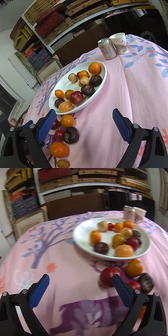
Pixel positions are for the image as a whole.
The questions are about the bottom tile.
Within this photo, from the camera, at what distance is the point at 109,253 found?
19.7cm

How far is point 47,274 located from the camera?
0.575 feet

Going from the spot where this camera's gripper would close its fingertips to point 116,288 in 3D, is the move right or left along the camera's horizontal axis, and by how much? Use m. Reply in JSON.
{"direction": "right", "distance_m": 0.052}

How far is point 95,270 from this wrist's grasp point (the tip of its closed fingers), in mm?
54

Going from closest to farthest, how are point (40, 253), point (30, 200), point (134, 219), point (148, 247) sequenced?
1. point (148, 247)
2. point (40, 253)
3. point (134, 219)
4. point (30, 200)

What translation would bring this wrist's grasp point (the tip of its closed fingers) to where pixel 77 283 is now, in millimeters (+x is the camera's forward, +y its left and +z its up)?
(23, 7, -28)

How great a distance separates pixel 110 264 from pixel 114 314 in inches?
4.49

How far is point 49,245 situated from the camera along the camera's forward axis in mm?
266

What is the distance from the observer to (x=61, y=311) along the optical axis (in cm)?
10.9

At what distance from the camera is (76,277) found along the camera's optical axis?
0.163 metres

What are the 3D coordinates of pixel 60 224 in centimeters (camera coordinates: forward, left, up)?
(40.5, 12.9, 15.4)

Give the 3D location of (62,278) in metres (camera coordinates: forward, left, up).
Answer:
(0.165, 0.046, -0.058)

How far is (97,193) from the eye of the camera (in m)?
0.858

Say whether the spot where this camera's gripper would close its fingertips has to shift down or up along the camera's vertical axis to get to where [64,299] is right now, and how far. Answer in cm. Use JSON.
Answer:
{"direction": "down", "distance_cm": 5.3}

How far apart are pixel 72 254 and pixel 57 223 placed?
29.2 cm

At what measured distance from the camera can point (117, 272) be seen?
13.1 centimetres

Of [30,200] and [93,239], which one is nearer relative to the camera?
[93,239]

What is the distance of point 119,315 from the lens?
0.306 feet

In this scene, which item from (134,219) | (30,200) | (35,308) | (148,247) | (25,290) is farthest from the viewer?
(30,200)

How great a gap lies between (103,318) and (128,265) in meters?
0.110

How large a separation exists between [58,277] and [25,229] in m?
1.216

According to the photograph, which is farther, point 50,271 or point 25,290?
point 50,271

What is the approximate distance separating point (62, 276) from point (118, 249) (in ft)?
0.454

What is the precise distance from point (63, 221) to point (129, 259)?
1.323 feet

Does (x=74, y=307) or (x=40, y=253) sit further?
(x=40, y=253)

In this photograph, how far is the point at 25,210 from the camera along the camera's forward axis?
2.950 ft

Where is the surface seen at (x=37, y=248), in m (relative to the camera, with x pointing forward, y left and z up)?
(0.264, 0.177, 0.013)
